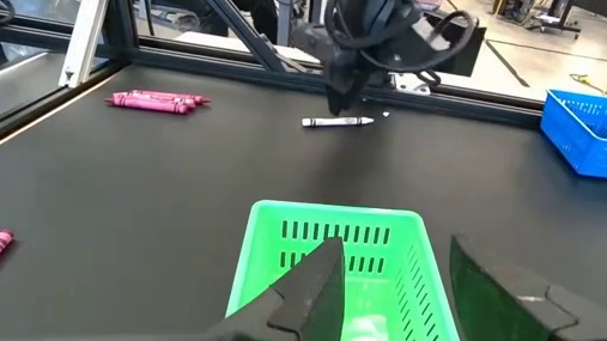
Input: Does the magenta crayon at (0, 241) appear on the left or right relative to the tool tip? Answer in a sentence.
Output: In the photo, the magenta crayon at (0, 241) is found to the left of the gripper.
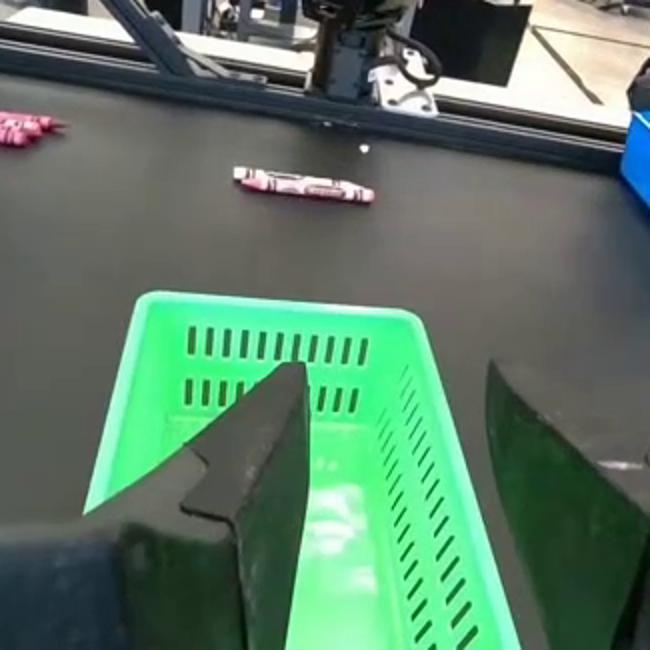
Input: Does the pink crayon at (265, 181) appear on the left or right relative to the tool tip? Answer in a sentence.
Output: In the photo, the pink crayon at (265, 181) is found to the left of the gripper.
